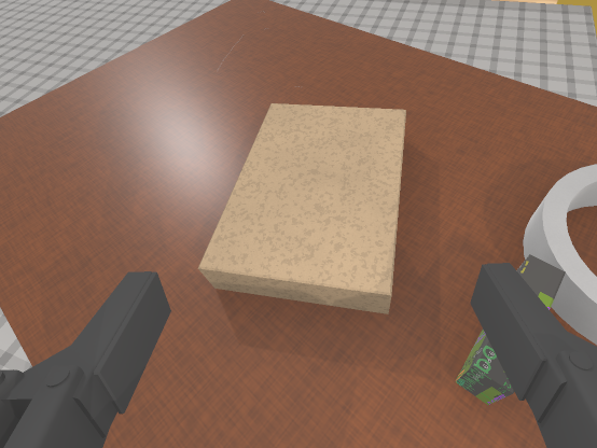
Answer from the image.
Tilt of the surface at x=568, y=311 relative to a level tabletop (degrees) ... 90 degrees
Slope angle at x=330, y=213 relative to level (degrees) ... 0 degrees
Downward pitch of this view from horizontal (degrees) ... 54 degrees
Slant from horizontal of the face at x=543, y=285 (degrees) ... 0 degrees
